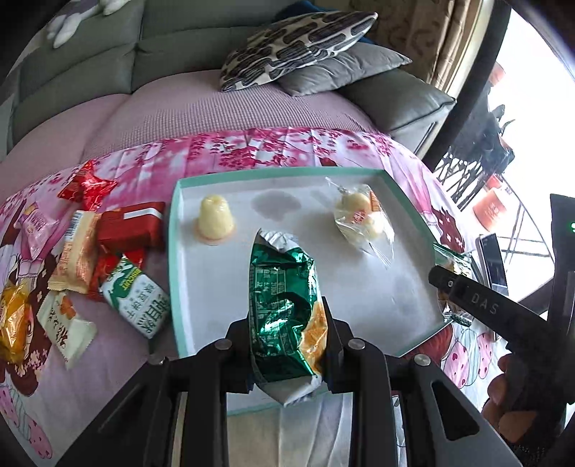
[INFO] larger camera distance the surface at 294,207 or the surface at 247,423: The surface at 294,207
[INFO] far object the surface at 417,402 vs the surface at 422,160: The surface at 422,160
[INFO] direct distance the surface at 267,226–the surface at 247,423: 19.2 centimeters
